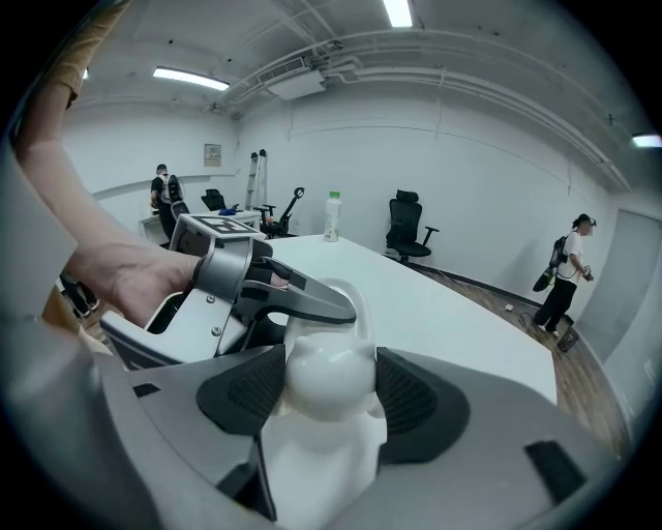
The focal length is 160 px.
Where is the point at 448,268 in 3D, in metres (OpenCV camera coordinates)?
(1.862, -0.020, 2.159)

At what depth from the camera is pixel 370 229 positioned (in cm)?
249.6

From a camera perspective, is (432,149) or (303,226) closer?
(432,149)

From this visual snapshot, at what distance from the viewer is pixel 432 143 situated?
1.603 m

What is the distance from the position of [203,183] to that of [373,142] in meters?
3.491

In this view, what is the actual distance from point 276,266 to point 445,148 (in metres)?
2.746

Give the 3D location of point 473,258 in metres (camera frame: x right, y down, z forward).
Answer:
(2.178, -0.180, 1.918)

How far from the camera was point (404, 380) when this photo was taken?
2.65 inches

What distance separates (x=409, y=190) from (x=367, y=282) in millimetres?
2277

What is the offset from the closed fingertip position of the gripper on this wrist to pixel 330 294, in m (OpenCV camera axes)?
(0.005, -0.032, 0.027)

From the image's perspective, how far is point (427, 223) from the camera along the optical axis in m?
2.072

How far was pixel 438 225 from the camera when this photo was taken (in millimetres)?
2015

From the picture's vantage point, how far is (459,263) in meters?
2.046

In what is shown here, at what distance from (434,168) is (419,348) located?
2.544 m

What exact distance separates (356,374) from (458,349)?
0.834 ft

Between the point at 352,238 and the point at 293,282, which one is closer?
the point at 293,282

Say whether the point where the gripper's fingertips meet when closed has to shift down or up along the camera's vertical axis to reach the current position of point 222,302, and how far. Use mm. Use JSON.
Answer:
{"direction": "up", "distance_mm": 32}

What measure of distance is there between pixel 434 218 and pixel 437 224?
0.084 meters

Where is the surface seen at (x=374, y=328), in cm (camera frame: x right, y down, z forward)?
(7.5, 10.3, 25.8)

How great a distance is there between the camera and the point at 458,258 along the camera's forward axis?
6.665 ft

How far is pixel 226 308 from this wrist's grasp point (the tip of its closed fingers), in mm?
70

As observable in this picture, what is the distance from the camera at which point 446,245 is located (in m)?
2.059

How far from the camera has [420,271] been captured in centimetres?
223.6

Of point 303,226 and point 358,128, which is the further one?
point 303,226

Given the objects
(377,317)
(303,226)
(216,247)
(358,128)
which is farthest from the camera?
(303,226)

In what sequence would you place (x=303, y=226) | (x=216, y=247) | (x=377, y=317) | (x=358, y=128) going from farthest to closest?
(x=303, y=226) → (x=358, y=128) → (x=377, y=317) → (x=216, y=247)

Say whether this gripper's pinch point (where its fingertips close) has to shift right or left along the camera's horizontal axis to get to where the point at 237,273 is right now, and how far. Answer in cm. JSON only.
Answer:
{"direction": "left", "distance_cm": 5.5}
